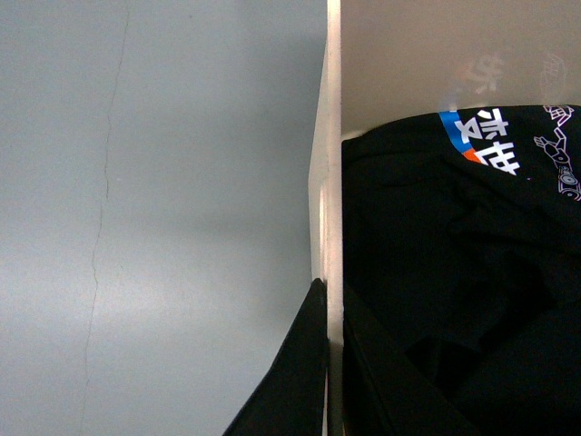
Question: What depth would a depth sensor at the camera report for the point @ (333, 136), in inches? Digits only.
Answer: 3.4

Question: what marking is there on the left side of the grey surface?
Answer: a thin, wavy crack-like line

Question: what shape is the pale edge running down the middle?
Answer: it's a long, thin, nearly straight strip.

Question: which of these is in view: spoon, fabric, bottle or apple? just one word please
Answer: fabric

